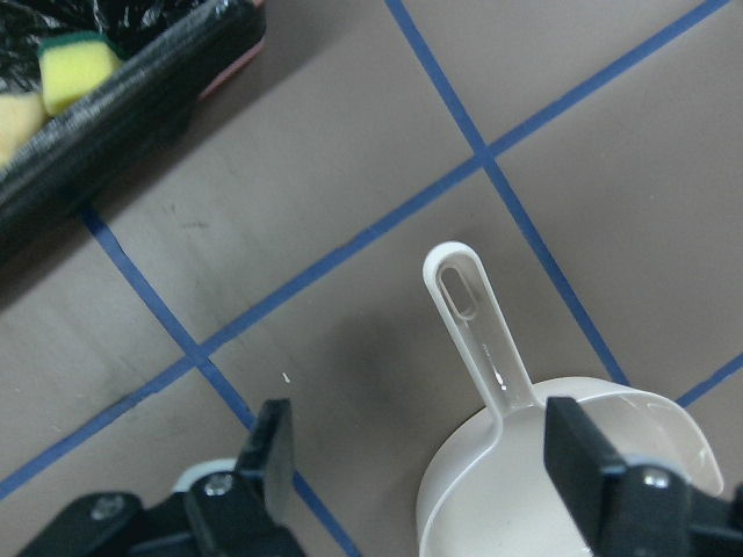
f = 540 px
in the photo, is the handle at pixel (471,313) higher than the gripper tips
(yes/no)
yes
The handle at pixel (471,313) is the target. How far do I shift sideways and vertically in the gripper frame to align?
4.8 centimeters to the right; 3.4 centimeters down
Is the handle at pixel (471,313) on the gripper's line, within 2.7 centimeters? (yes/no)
no
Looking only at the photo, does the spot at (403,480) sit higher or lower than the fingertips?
lower
